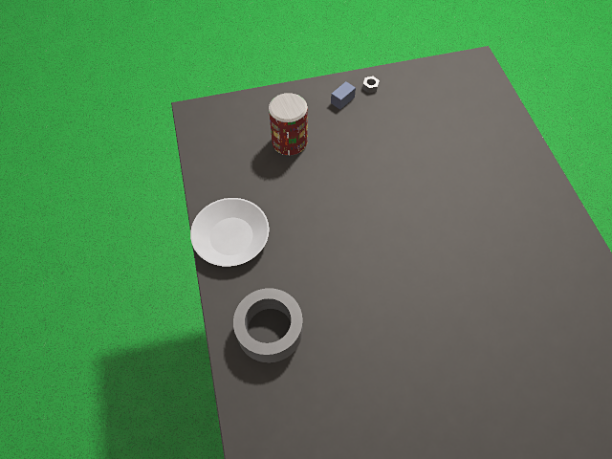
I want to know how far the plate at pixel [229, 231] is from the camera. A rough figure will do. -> 97 centimeters
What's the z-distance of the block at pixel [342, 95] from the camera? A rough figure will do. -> 111 centimeters
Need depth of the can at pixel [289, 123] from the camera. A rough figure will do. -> 98 centimeters
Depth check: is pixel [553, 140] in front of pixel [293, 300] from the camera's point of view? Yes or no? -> no
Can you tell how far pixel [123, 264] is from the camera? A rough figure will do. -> 182 centimeters
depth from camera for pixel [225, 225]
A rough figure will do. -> 98 centimeters
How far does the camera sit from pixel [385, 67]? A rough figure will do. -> 119 centimeters
